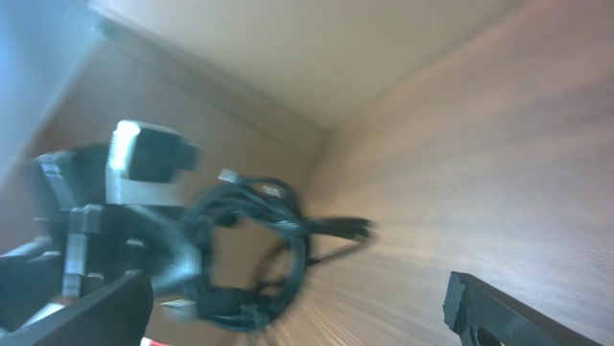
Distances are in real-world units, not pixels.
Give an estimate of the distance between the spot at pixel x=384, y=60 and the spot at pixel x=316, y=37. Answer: About 15.8cm
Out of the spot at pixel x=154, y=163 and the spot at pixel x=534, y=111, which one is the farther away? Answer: The spot at pixel x=534, y=111
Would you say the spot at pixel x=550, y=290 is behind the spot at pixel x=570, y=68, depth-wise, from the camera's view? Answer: No
